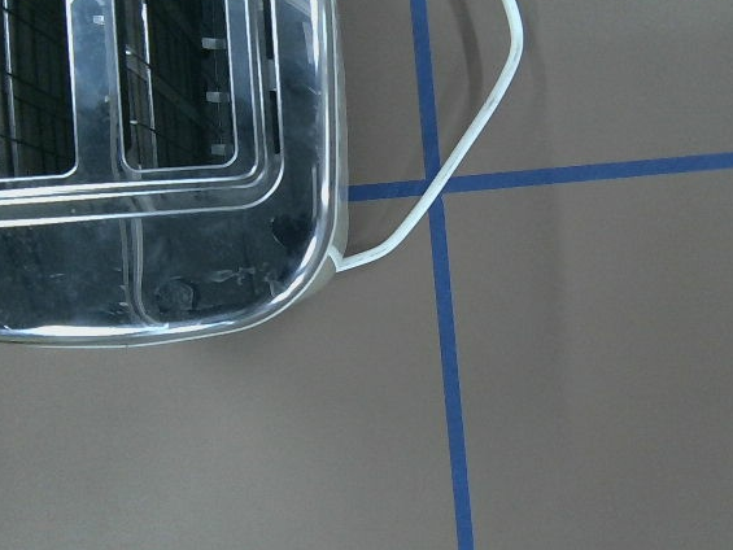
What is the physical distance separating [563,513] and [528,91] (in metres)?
0.27

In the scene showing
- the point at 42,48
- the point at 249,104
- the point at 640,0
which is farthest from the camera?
the point at 640,0

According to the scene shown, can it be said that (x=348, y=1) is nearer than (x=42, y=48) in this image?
No

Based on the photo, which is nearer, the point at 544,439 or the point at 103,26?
the point at 103,26

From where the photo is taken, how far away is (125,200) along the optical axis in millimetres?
198

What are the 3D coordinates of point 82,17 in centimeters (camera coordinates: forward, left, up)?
(19.9, 9.4, 8.6)

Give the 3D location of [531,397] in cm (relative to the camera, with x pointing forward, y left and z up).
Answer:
(37.9, -10.4, -7.7)

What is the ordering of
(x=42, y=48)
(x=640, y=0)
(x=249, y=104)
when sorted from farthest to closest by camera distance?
(x=640, y=0)
(x=42, y=48)
(x=249, y=104)

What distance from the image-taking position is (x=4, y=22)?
9.03 inches

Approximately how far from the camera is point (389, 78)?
1.239ft

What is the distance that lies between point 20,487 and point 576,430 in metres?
0.35

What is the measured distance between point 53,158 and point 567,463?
335 mm

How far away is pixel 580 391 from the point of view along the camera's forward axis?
379 millimetres

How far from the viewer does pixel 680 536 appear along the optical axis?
14.99 inches

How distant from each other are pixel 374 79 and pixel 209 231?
217 mm

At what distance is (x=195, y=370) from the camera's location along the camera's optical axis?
381mm

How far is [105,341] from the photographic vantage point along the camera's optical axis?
8.02 inches

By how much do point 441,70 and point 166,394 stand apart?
0.879 ft

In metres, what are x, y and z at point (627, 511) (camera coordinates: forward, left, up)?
(0.381, -0.165, -0.150)

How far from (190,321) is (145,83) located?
0.311 ft

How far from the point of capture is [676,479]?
38.0cm

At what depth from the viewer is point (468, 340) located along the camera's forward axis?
37.9 cm

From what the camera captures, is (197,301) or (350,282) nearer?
(197,301)
